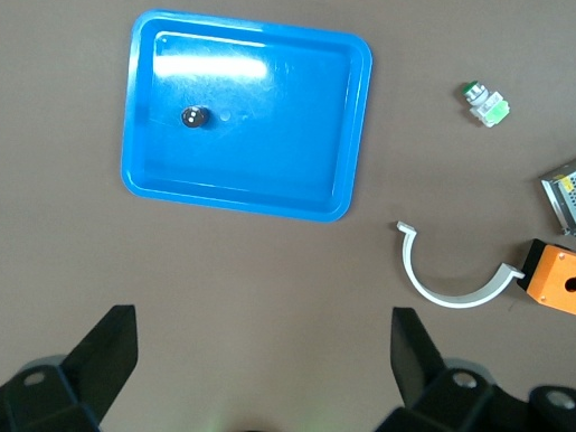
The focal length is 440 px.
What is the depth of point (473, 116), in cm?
62.3
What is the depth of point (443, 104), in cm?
62.1
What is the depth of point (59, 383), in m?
0.103
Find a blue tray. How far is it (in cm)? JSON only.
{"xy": [279, 91], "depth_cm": 62.5}
